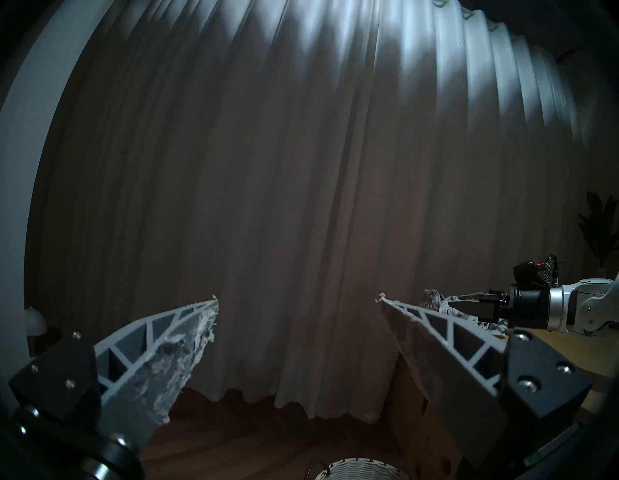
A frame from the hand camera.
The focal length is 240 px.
The range from the camera to point (216, 179) is 113 centimetres.
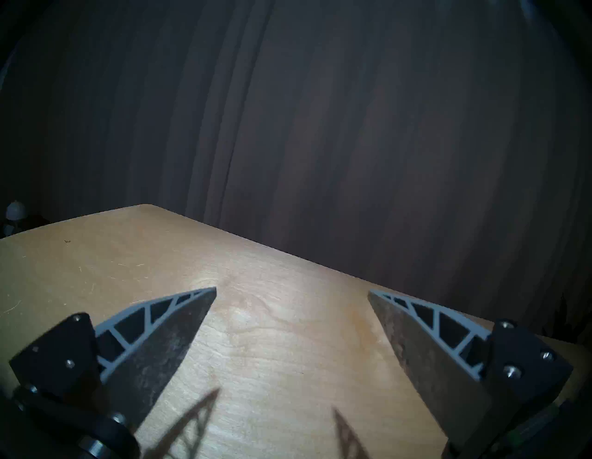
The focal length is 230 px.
The range from the camera to point (337, 346) is 22 centimetres.
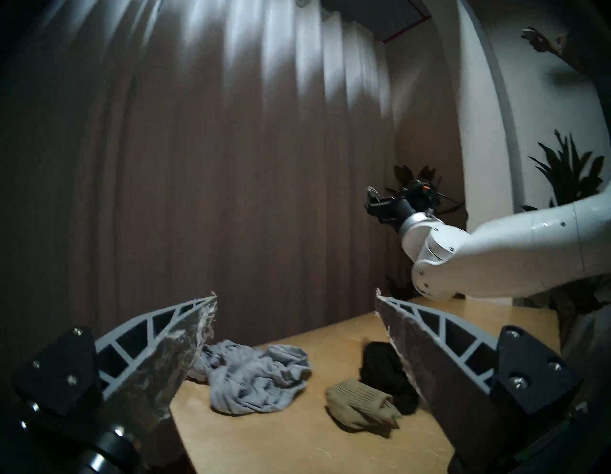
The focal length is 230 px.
The range from the camera to point (331, 237) is 142 centimetres.
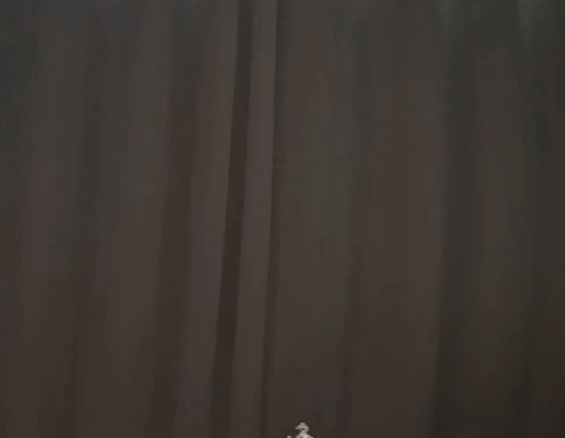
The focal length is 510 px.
The range from the camera to point (155, 347) is 107 centimetres.
